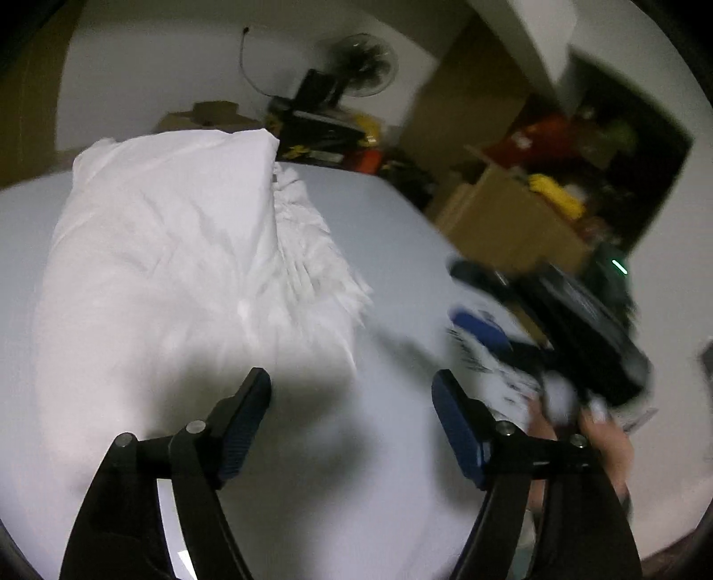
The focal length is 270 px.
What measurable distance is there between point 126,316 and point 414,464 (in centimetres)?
31.6

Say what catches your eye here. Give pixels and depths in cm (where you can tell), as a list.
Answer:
- folded white padded garment [170,268]
- pale table [392,232]: 56.2 cm
- fan [361,63]: 118.2 cm

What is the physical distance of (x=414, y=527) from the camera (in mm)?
177

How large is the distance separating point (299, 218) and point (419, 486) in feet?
1.332

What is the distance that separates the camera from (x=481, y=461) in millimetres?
64

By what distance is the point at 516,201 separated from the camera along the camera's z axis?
1.311 metres

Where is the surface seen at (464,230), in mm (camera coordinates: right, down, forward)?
(714, -443, 1615)

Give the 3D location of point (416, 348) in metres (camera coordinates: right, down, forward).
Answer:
(0.081, 0.060, 0.338)

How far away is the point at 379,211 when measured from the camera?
24.45 inches

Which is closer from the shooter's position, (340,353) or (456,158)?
(340,353)

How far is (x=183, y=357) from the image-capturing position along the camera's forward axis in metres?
0.205

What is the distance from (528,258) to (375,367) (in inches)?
57.97

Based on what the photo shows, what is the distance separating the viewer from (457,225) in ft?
5.380

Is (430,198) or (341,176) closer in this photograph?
(341,176)

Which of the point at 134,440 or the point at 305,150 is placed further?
the point at 305,150

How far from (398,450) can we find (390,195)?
692 mm

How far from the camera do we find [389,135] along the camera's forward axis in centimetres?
216.7

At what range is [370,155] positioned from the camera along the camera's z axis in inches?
68.99
